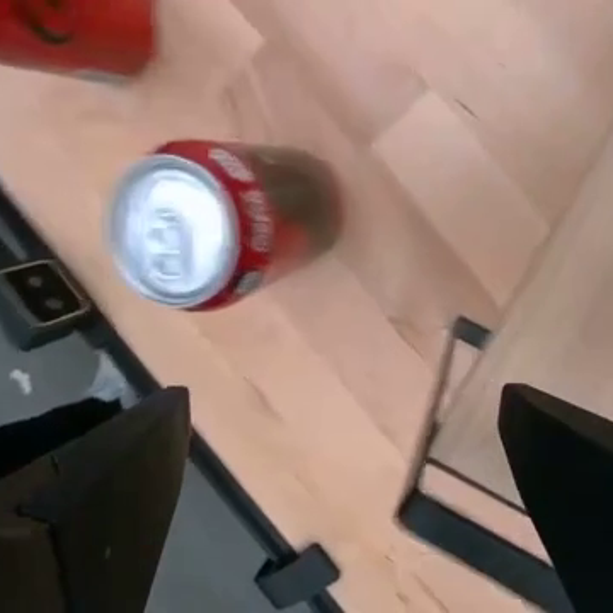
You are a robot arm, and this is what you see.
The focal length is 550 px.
fingertips → the red canned beverage at x=225, y=213	10 centimetres
range to the can at x=85, y=36 from gripper tips	23 centimetres
